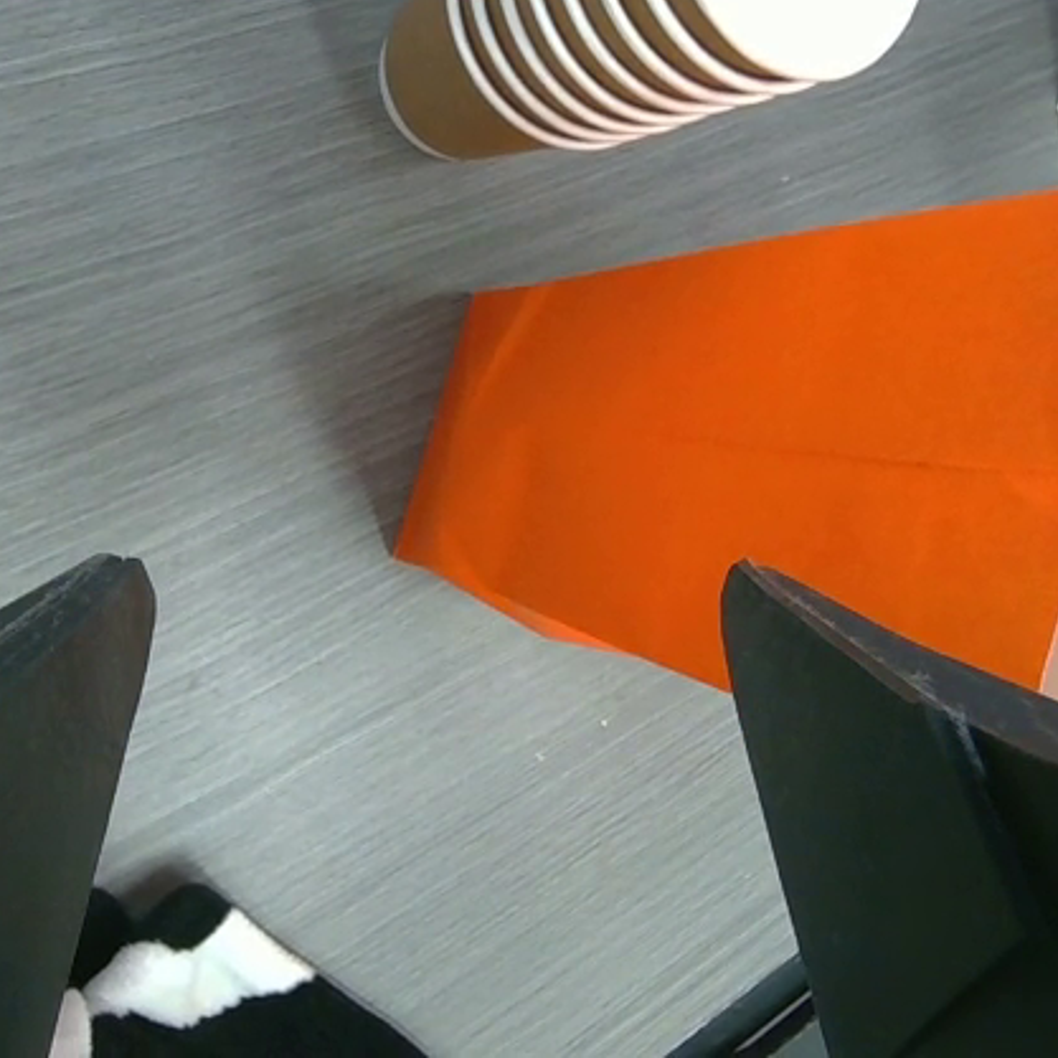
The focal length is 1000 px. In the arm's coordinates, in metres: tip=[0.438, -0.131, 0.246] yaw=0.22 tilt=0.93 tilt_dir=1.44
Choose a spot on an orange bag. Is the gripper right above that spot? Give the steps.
Orange bag: pixel (863, 409)
Going straight down, the gripper lands at: (171, 491)
Gap right in the picture ≈ 0.105 m
Gap up in the picture ≈ 0.026 m
Picture right, in the arm's axes = (cos(yaw), sin(yaw)) = (cos(0.22), sin(0.22)) = (0.976, 0.218)
Picture up, in the arm's axes = (-sin(yaw), cos(yaw)) = (-0.218, 0.976)
Move = gap right * picture right + gap up * picture up = 0.105 * (0.976, 0.218) + 0.026 * (-0.218, 0.976) = (0.097, 0.048) m
New position = tip + move = (0.438, -0.131) + (0.097, 0.048) = (0.535, -0.083) m
Length of the move = sqrt(0.097^2 + 0.048^2) = 0.108 m
Lined up (within 0.02 m)? 0.108 >= 0.02, so no
